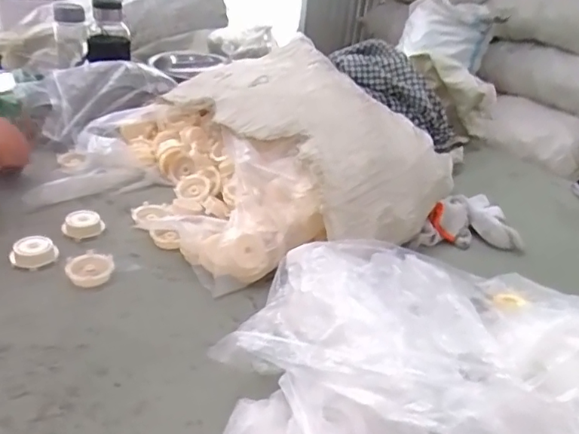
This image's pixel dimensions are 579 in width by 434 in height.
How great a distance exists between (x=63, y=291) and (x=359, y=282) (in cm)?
37.1

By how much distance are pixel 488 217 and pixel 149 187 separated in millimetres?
551

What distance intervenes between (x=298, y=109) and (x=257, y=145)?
0.086 m

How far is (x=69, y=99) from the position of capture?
1.010 m

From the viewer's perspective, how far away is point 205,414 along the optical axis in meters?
0.490

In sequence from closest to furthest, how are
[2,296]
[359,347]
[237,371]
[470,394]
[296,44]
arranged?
[470,394], [359,347], [237,371], [2,296], [296,44]

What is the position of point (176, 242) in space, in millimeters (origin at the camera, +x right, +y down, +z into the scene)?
(-155, 34, 719)

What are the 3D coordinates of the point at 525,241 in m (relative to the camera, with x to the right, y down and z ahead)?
(0.373, 0.039, 0.832)

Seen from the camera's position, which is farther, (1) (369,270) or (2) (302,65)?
(2) (302,65)

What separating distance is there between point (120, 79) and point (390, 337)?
0.831 metres

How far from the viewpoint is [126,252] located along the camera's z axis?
70.4 centimetres

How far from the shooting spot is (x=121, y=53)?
1.131m

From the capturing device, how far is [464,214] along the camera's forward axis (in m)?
0.820

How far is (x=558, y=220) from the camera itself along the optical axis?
0.915m

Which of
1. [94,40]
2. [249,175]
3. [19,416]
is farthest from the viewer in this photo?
[94,40]

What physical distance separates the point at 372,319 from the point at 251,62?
71.9 centimetres

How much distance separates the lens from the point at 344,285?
448 mm

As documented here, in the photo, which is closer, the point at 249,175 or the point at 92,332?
the point at 92,332

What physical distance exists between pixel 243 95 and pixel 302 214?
1.097ft

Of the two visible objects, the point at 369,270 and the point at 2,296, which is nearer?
the point at 369,270

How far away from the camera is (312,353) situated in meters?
0.397

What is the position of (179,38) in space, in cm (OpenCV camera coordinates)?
(-37.9, -61.2, 180.8)

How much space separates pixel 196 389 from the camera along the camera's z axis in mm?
511
